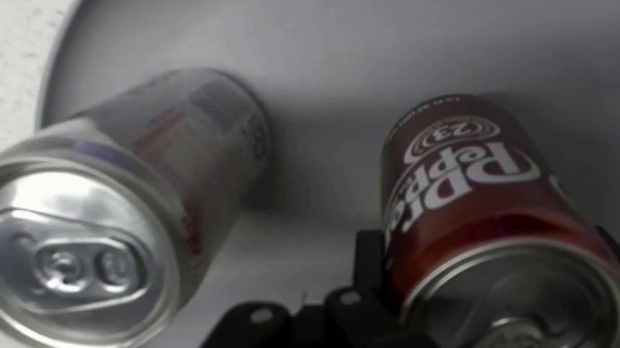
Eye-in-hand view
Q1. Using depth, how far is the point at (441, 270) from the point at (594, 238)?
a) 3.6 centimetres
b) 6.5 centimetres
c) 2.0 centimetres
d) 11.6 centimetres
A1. a

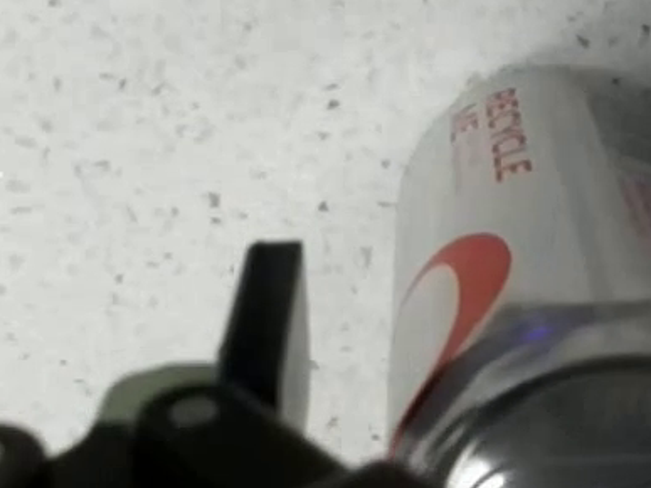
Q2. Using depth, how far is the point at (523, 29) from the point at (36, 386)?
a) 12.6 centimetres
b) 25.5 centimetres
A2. a

